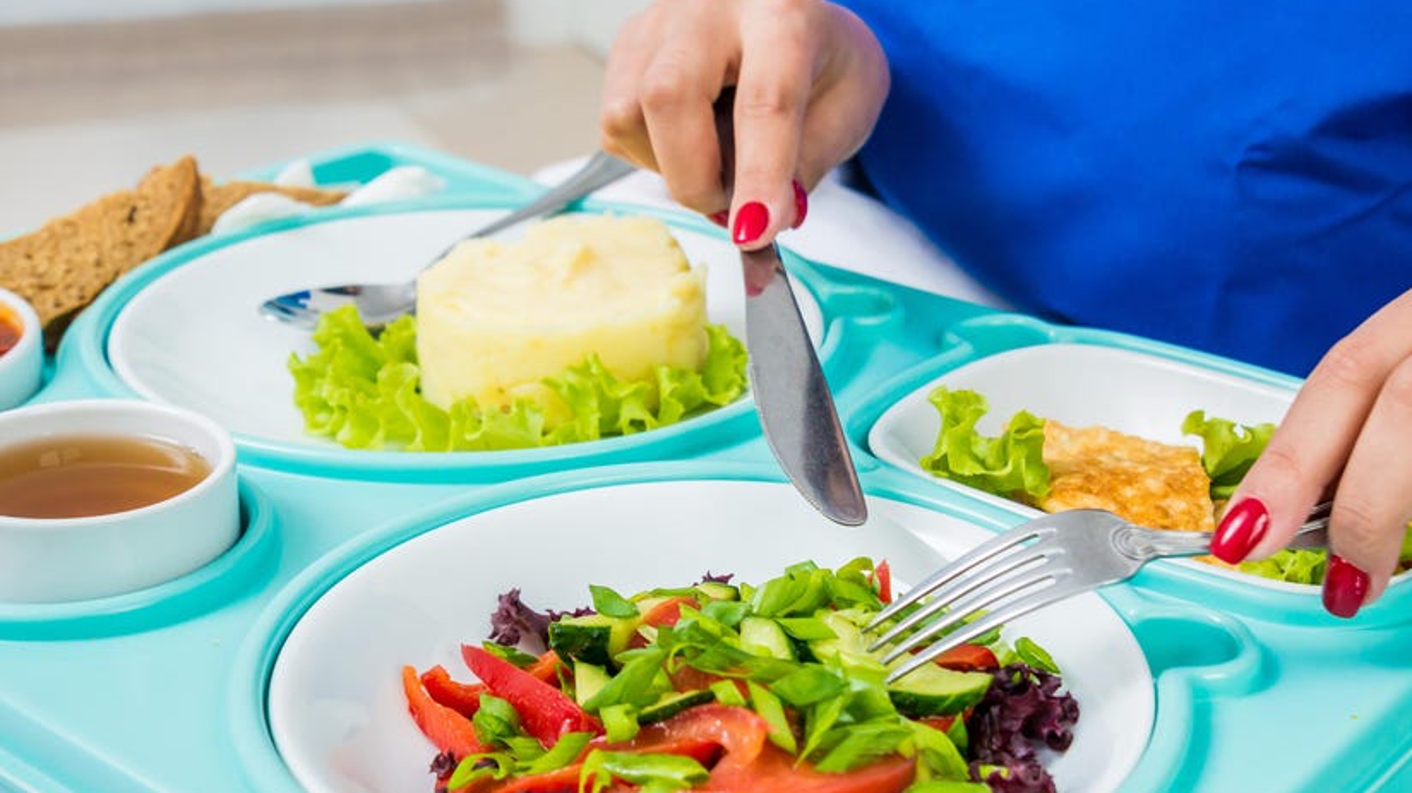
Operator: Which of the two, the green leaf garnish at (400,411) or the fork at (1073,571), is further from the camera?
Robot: the green leaf garnish
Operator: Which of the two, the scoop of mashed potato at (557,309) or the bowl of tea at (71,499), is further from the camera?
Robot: the scoop of mashed potato
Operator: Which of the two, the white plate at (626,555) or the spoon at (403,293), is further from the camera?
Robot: the spoon
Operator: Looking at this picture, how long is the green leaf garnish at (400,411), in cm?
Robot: 14 cm
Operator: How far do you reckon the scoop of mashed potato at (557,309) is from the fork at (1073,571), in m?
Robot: 0.23 m
